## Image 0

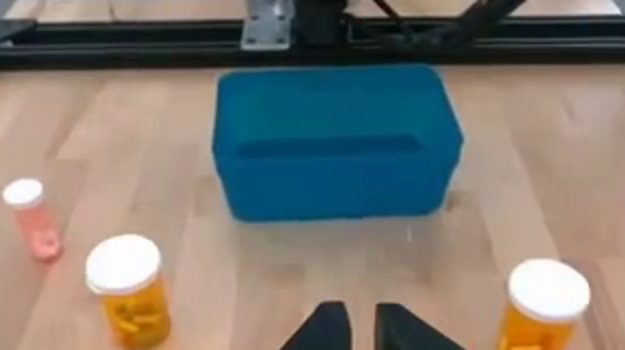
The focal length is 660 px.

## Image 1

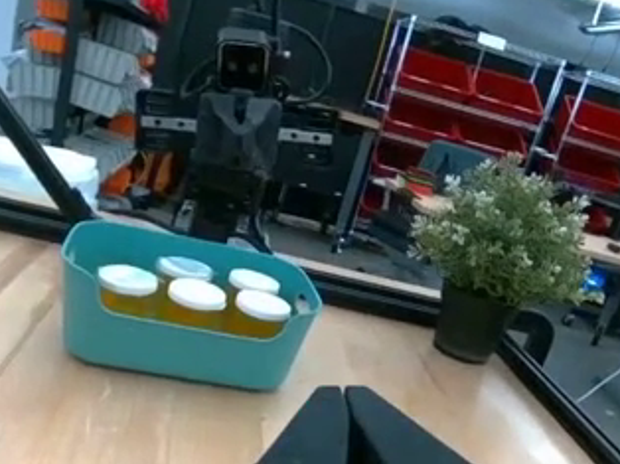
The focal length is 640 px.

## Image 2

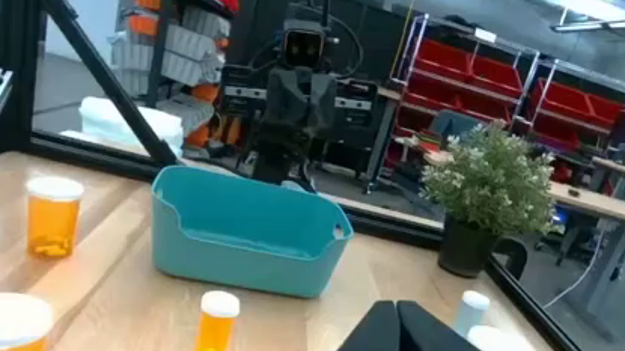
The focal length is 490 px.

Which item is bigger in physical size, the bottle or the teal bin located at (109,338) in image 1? teal bin
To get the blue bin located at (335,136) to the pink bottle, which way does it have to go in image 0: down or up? down
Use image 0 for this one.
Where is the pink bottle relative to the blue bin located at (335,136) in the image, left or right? left
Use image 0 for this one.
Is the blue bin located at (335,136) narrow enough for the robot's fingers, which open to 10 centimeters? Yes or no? No.
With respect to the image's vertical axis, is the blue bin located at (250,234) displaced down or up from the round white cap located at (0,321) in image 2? up
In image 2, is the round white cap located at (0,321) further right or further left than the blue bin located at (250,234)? left
